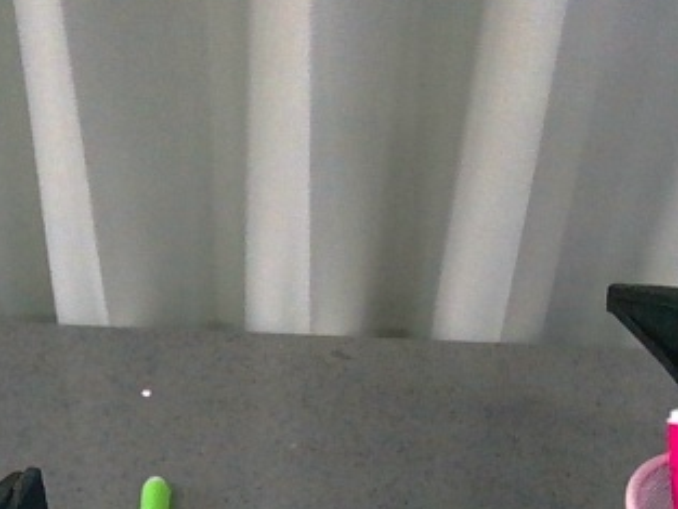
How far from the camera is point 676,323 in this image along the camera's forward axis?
1.010 feet

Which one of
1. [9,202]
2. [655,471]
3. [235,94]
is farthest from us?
[9,202]

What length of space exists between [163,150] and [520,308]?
289 millimetres

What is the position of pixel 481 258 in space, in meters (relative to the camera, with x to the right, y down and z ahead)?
(0.103, 0.004, 0.634)

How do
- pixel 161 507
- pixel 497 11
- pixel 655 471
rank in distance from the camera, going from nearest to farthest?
pixel 655 471, pixel 161 507, pixel 497 11

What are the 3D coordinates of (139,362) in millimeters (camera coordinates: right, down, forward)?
(-143, 78, 613)

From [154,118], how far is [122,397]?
193 millimetres

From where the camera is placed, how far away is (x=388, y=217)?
0.646 meters

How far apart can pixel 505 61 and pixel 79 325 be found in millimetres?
363

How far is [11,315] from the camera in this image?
0.692m

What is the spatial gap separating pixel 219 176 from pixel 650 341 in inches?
15.10

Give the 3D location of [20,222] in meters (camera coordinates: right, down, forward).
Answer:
(-0.243, -0.025, 0.654)

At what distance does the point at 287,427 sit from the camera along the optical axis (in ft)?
1.822

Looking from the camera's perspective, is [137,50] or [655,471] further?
[137,50]

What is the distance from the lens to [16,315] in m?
0.692

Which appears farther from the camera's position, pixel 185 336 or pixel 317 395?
pixel 185 336

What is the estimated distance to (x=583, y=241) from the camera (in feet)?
2.172

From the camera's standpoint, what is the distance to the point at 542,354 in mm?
657

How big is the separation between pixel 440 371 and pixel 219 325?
0.187 m

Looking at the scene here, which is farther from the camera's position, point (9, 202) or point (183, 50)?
point (9, 202)

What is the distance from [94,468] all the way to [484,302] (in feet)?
1.012

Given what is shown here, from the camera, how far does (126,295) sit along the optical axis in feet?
2.118

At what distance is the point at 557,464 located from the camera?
54.0 cm
